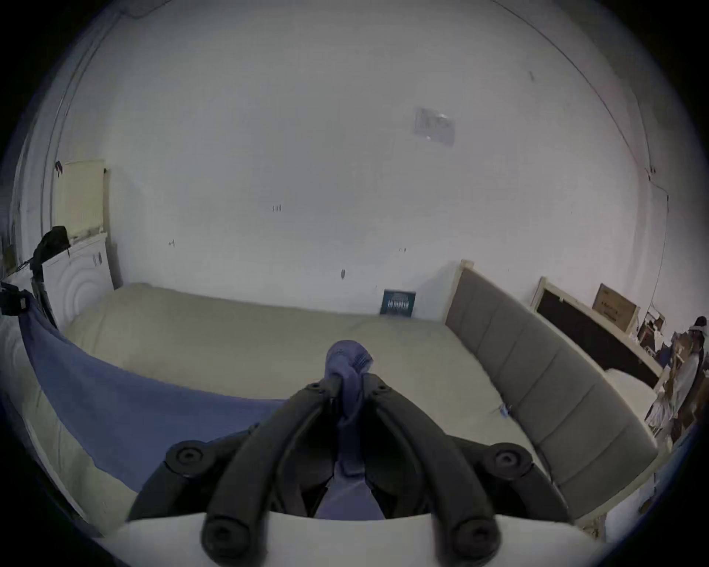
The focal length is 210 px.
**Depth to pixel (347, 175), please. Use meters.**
0.838 m

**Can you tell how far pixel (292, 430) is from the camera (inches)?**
2.2 in

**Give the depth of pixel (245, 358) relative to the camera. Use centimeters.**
61.9 cm

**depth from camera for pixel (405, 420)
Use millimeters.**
63 mm

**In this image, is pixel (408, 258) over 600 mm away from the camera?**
yes

